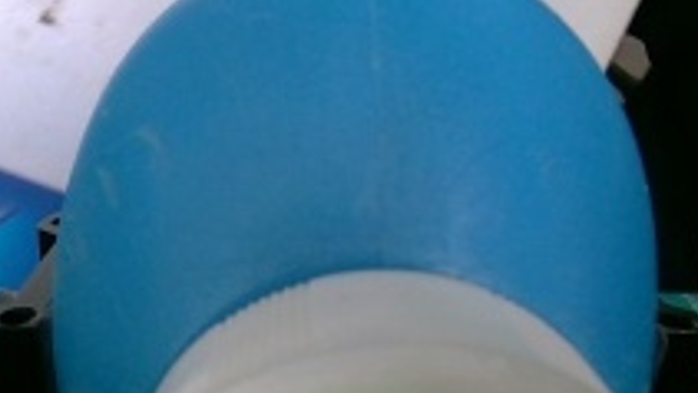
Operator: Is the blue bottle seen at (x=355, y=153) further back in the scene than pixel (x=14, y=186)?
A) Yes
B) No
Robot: B
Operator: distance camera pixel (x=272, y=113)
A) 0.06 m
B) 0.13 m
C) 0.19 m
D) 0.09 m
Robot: D
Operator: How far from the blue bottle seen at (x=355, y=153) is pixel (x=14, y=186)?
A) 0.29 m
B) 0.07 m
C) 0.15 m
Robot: A
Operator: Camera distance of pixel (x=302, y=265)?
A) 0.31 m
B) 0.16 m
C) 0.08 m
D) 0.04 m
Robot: C
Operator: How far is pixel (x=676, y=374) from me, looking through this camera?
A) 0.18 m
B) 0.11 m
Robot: B
